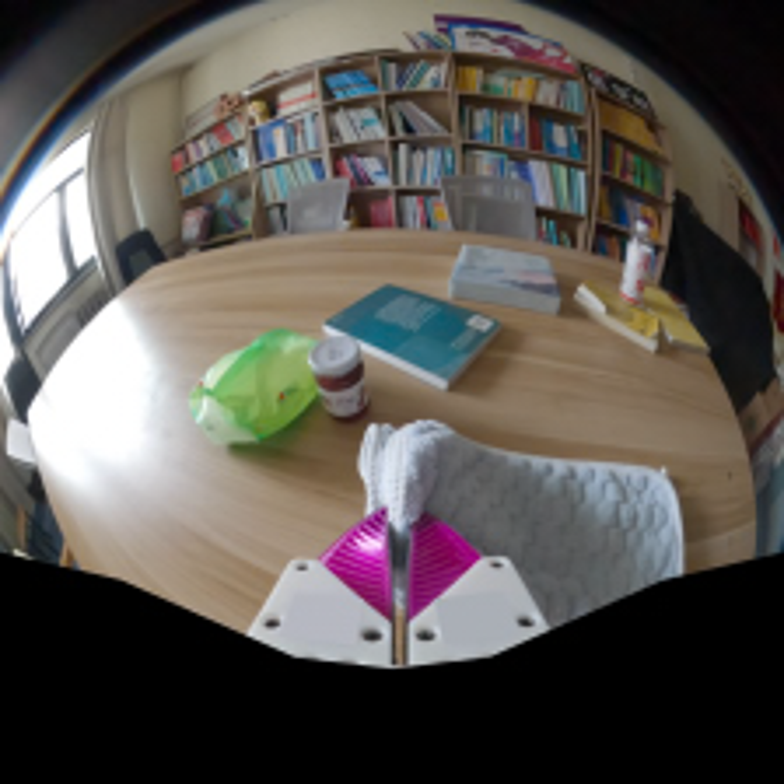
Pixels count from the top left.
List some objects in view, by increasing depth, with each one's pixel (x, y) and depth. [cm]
glass jam jar: [337, 365], 31.1 cm
green plastic bag: [253, 393], 33.9 cm
teal book: [432, 341], 43.9 cm
yellow book: [600, 302], 46.8 cm
thick gray book: [481, 274], 53.9 cm
gray chair: [481, 204], 113.8 cm
gray chair: [313, 208], 170.0 cm
wooden bookshelf: [236, 180], 180.7 cm

